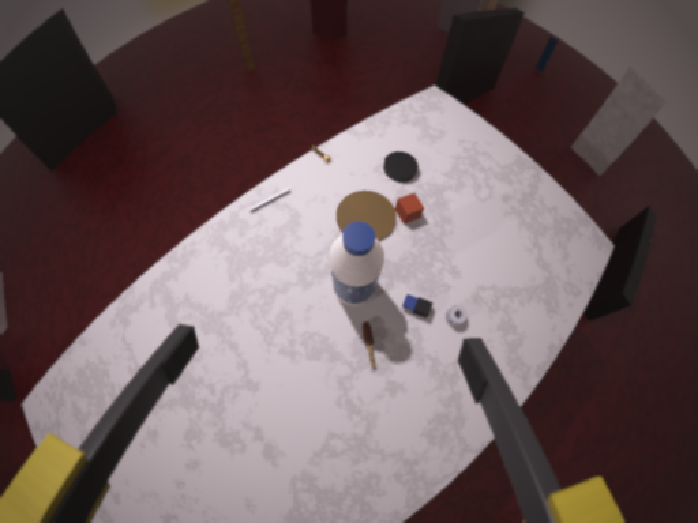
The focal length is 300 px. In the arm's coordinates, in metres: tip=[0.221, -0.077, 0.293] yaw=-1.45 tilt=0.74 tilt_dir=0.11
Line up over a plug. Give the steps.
Plug: pixel (368, 341)
Where the gripper would land if it went straight down: (339, 367)
Offset right in the image ≈ 0.037 m
Offset up in the image ≈ 0.034 m
Image right, in the arm's axes = (cos(yaw), sin(yaw)) = (cos(-1.45), sin(-1.45)) = (0.121, -0.993)
Image up, in the arm's axes = (-sin(yaw), cos(yaw)) = (0.993, 0.121)
Move = offset right × image right + offset up × image up = 0.037 × (0.121, -0.993) + 0.034 × (0.993, 0.121) = (0.038, -0.033) m
New position = tip + move = (0.221, -0.077) + (0.038, -0.033) = (0.259, -0.110) m
Length of the move = √(0.038² + (-0.033)²) = 0.050 m
Lined up before moving (within 0.02 m)? 0.050 ≥ 0.02, so no
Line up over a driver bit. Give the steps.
Driver bit: pixel (270, 199)
Where the gripper would land if it went straight down: (339, 367)
Offset right in the image ≈ -0.120 m
Offset up in the image ≈ 0.246 m
Image right, in the arm's axes = (cos(yaw), sin(yaw)) = (cos(-1.45), sin(-1.45)) = (0.121, -0.993)
Image up, in the arm's axes = (-sin(yaw), cos(yaw)) = (0.993, 0.121)
Move = offset right × image right + offset up × image up = -0.120 × (0.121, -0.993) + 0.246 × (0.993, 0.121) = (0.230, 0.149) m
New position = tip + move = (0.221, -0.077) + (0.230, 0.149) = (0.451, 0.072) m
Length of the move = √(0.230² + 0.149²) = 0.274 m
Lined up before moving (within 0.02 m)? 0.274 ≥ 0.02, so no
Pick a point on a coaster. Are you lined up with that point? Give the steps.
Coaster: pixel (367, 211)
Where the gripper would land if it went straight down: (339, 367)
Offset right in the image ≈ 0.033 m
Offset up in the image ≈ 0.229 m
Image right, in the arm's axes = (cos(yaw), sin(yaw)) = (cos(-1.45), sin(-1.45)) = (0.121, -0.993)
Image up, in the arm's axes = (-sin(yaw), cos(yaw)) = (0.993, 0.121)
Move = offset right × image right + offset up × image up = 0.033 × (0.121, -0.993) + 0.229 × (0.993, 0.121) = (0.231, -0.005) m
New position = tip + move = (0.221, -0.077) + (0.231, -0.005) = (0.452, -0.082) m
Length of the move = √(0.231² + (-0.005)²) = 0.231 m
Lined up (within 0.02 m)? 0.231 ≥ 0.02, so no
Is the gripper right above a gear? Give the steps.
Gear: pixel (458, 313)
Where the gripper would land if it went straight down: (339, 367)
Offset right in the image ≈ 0.163 m
Offset up in the image ≈ 0.073 m
Image right, in the arm's axes = (cos(yaw), sin(yaw)) = (cos(-1.45), sin(-1.45)) = (0.121, -0.993)
Image up, in the arm's axes = (-sin(yaw), cos(yaw)) = (0.993, 0.121)
Move = offset right × image right + offset up × image up = 0.163 × (0.121, -0.993) + 0.073 × (0.993, 0.121) = (0.092, -0.153) m
New position = tip + move = (0.221, -0.077) + (0.092, -0.153) = (0.313, -0.230) m
Length of the move = √(0.092² + (-0.153)²) = 0.179 m
Lined up (within 0.02 m)? 0.179 ≥ 0.02, so no
